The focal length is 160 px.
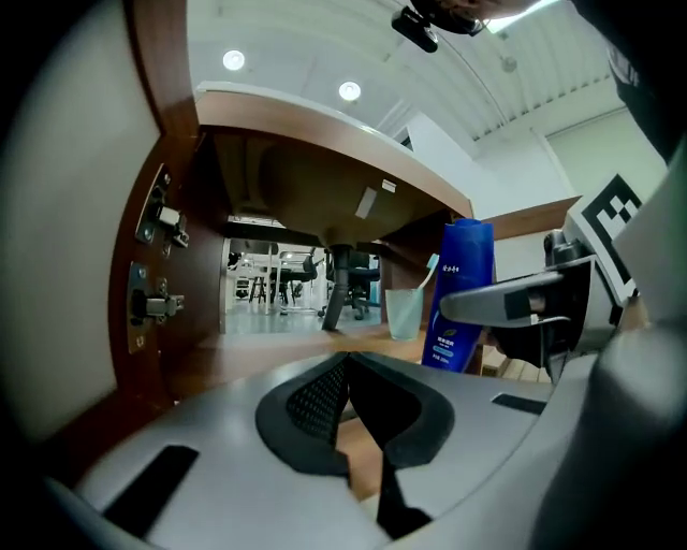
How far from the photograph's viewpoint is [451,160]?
2288 millimetres

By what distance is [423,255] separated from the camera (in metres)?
0.47

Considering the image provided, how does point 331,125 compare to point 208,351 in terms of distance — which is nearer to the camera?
point 331,125

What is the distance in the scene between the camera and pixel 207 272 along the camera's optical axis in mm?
277

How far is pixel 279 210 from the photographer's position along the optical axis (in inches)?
12.40

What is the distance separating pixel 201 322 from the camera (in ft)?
0.79

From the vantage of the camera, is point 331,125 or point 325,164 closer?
point 331,125

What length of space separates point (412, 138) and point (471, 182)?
2.07 metres

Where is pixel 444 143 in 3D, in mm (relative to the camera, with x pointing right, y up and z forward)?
(1945, 2480, 2330)

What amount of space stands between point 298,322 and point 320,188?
113.8 centimetres

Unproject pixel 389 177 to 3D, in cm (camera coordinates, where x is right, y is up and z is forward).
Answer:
(6.5, 13.7, 21.2)

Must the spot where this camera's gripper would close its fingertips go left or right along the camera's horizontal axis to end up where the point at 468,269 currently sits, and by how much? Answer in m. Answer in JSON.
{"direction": "right", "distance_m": 0.105}

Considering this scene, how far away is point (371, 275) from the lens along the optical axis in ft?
4.52

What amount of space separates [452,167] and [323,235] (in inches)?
130.14

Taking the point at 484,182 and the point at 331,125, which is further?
the point at 484,182

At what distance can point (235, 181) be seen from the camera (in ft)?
0.97

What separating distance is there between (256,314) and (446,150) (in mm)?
4005

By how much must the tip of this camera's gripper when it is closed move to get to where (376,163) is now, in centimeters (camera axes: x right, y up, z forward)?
(3.5, 19.9, 8.2)

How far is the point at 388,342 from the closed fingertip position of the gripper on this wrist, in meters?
0.24

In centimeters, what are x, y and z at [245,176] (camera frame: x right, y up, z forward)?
(-21.2, 20.5, 28.7)

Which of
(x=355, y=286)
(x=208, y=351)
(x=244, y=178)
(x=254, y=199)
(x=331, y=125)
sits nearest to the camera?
(x=331, y=125)

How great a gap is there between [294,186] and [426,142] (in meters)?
4.05

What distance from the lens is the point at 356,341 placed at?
320mm

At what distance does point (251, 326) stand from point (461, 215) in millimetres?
1266

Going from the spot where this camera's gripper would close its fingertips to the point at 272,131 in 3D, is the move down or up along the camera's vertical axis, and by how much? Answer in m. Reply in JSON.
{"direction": "up", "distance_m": 0.204}

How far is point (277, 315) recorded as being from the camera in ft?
4.77

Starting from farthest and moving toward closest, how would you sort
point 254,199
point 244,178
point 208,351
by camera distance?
1. point 254,199
2. point 244,178
3. point 208,351
